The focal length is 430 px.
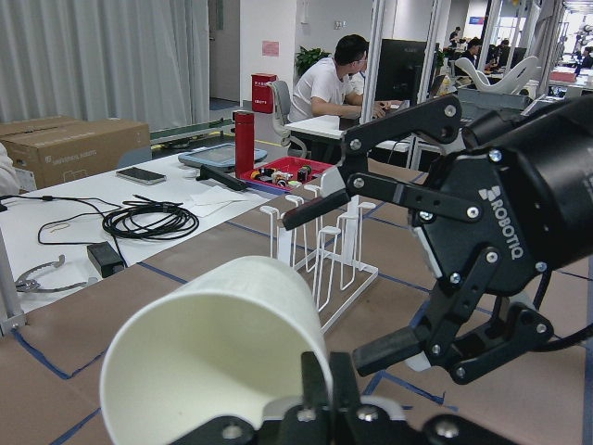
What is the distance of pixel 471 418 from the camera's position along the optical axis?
51.1cm

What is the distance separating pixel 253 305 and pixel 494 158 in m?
0.138

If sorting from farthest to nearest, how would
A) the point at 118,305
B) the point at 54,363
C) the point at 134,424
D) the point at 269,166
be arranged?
the point at 269,166 → the point at 118,305 → the point at 54,363 → the point at 134,424

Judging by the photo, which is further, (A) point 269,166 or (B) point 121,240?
(A) point 269,166

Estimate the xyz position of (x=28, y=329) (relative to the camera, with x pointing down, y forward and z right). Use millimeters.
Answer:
(148, 601, -380)

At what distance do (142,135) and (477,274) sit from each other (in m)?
3.350

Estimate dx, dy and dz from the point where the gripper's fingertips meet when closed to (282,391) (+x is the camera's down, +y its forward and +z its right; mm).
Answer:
(24, 49, -21)

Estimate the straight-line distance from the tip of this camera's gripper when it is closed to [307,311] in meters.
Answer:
0.026

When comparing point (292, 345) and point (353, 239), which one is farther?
point (353, 239)

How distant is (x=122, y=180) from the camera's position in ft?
4.565

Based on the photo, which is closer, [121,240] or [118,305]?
[118,305]

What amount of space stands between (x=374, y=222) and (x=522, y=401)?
1.790ft

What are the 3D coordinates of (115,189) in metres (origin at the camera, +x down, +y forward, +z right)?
(-0.106, 1.311, -0.560)

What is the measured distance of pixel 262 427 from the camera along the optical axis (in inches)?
4.55

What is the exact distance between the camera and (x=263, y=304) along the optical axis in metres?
0.141

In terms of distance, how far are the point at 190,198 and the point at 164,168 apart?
0.321 meters

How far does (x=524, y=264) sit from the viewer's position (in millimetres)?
216

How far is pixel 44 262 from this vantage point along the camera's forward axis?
904 millimetres

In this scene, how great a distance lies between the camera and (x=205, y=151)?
5.399ft

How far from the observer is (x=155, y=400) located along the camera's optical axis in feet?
0.556

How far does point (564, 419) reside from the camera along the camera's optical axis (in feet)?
1.696

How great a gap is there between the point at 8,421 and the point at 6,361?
0.346 feet

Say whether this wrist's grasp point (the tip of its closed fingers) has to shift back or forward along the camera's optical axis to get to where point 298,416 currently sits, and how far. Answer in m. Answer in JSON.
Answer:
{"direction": "back", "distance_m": 0.048}

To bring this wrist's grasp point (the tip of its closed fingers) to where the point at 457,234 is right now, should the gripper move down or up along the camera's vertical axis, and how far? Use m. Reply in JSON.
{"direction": "up", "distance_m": 0.053}

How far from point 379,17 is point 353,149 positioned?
1.271 m

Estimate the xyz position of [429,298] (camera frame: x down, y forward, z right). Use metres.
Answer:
(0.043, 0.245, 0.075)

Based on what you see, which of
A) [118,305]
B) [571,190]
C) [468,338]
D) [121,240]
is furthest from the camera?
[121,240]
